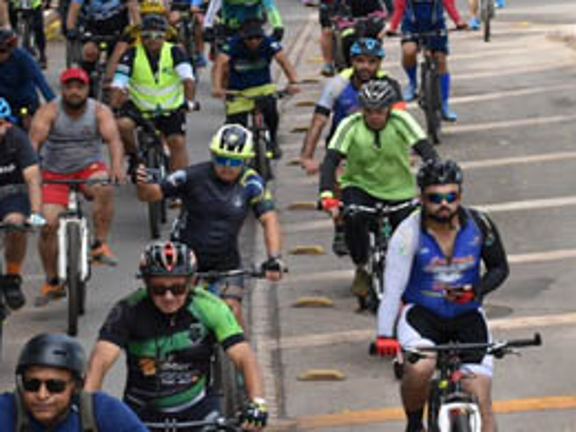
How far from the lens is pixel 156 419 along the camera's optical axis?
1007cm

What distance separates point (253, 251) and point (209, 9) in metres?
5.12

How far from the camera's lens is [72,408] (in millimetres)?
8040

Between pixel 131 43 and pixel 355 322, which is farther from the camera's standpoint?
pixel 131 43

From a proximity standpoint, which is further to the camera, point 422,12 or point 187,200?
point 422,12

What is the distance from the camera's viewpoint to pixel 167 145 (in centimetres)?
1951

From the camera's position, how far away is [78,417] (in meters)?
7.99

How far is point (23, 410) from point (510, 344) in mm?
3199

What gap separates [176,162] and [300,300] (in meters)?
3.05

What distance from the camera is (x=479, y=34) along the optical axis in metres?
33.0

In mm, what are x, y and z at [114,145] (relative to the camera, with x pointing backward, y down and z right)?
(-16564, -552, -1354)

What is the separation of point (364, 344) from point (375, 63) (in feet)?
8.95

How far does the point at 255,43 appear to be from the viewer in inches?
786

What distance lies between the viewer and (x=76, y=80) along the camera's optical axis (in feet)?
54.5

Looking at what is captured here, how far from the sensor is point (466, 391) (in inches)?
418

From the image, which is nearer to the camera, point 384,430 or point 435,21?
point 384,430

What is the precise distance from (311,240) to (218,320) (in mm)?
9246

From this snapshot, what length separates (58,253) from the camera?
52.6 feet

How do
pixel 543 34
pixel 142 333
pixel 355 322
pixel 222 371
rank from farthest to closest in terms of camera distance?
pixel 543 34 > pixel 355 322 > pixel 222 371 > pixel 142 333

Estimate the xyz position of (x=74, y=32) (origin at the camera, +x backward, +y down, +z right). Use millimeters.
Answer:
(-23547, -2042, -2370)

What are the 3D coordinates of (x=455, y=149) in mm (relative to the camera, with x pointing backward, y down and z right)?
(-23326, -723, 1813)

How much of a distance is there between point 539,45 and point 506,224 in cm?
1273

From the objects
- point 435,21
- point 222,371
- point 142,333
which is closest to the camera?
point 142,333
